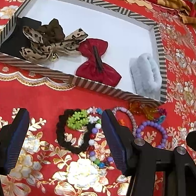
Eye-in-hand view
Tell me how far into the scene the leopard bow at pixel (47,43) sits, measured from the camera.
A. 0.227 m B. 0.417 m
A.
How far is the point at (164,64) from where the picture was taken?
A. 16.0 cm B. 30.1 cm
B.
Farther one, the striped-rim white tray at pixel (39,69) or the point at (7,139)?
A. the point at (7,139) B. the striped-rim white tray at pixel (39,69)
B.
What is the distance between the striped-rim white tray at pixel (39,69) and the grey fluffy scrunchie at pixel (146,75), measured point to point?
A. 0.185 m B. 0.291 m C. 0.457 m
A.
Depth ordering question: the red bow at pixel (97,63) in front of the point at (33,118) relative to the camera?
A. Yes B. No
B.
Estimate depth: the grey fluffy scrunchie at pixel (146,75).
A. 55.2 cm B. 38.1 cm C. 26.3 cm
C.
